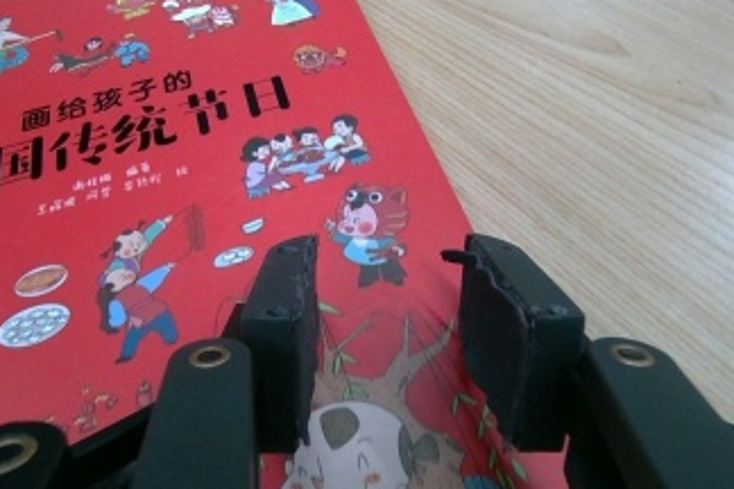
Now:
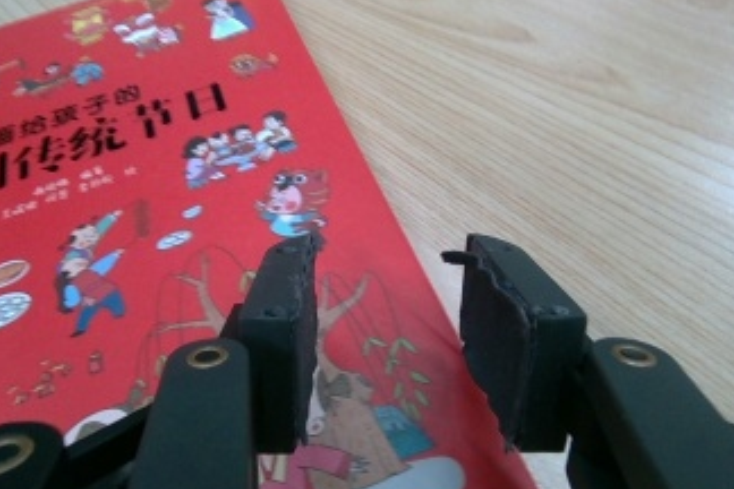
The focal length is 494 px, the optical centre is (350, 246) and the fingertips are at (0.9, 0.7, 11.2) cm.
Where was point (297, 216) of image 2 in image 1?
[373, 240]
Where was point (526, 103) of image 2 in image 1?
[619, 125]
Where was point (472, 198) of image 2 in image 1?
[561, 231]
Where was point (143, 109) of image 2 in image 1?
[196, 100]
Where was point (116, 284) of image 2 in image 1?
[167, 303]
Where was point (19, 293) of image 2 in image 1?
[56, 304]
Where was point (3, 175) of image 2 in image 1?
[38, 164]
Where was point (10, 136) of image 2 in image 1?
[46, 119]
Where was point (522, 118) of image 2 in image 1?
[614, 143]
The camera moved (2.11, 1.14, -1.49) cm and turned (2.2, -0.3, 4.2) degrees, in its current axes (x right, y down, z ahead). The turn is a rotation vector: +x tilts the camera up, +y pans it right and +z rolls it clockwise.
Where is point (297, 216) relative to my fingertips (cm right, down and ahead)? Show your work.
Same point in image 1: (373, 240)
Lens distortion: small
Corrected for the turn = (373, 240) rotated by (-2.2, 0.3, -4.2) degrees = (376, 257)
Shift in x = 376 - 297 = 79 px
Pixels from centre = 376 - 350 = 26 px
Depth = (focal length · move right - pixels from centre · move ahead) / shift = (494 · 2.11 - 26 · (-1.49)) / 79 = (1042.34 - (-38.74)) / 79 = 1081.08 / 79 = 13.7 cm
Right of the camera = (x - centre x) · depth / focal length = (297 - 350) · 13.7 / 494 = -1.5 cm
Down from the camera = (y - centre y) · depth / focal length = (216 - 246) · 13.7 / 494 = -0.8 cm
From the fingertips = (right, down, depth) - fingertips = (-1.5, -0.8, 13.7) - (0.9, 0.7, 11.2) = (-2.4, -1.5, 2.5) cm
If I closed now, would that point be between the fingertips? no
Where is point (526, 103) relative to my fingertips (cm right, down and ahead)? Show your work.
Same point in image 1: (619, 125)
Lens distortion: small
Corrected for the turn = (619, 125) rotated by (-2.2, 0.3, -4.2) degrees = (611, 125)
Shift in x = 611 - 526 = 85 px
Pixels from centre = 611 - 350 = 261 px
Depth = (focal length · move right - pixels from centre · move ahead) / shift = (494 · 2.11 - 261 · (-1.49)) / 85 = (1042.34 - (-388.89)) / 85 = 1431.23 / 85 = 16.8 cm
Right of the camera = (x - centre x) · depth / focal length = (526 - 350) · 16.8 / 494 = 6.0 cm
Down from the camera = (y - centre y) · depth / focal length = (103 - 246) · 16.8 / 494 = -4.9 cm
From the fingertips = (right, down, depth) - fingertips = (6.0, -4.9, 16.8) - (0.9, 0.7, 11.2) = (5.1, -5.6, 5.6) cm
If I closed now, would that point be between the fingertips? no
